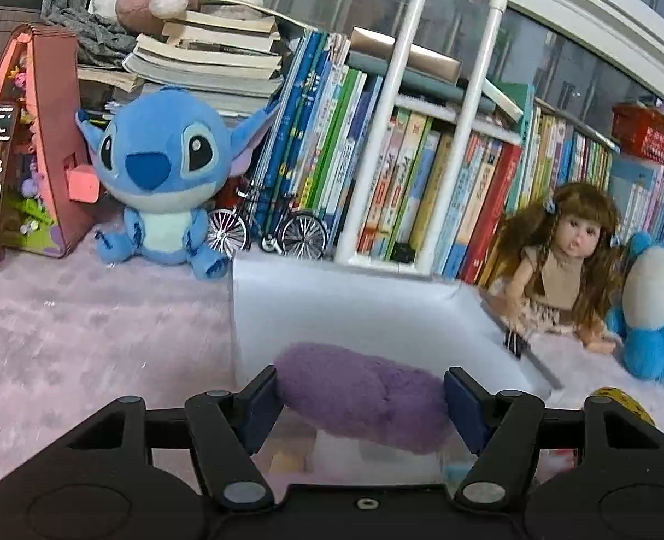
By my estimate, the white box at (370, 292) is 476 millimetres from the camera.
By my estimate, the doll at (566, 265) is 497 millimetres from the camera.
By my estimate, the blue Stitch plush at (157, 177) is 345 millimetres from the camera.
By my estimate, the purple plush toy at (364, 396) is 132 millimetres from the camera.
By my estimate, point (573, 185) is 485 millimetres from the camera.
By my estimate, the model bicycle at (277, 233) is 508 millimetres from the camera.
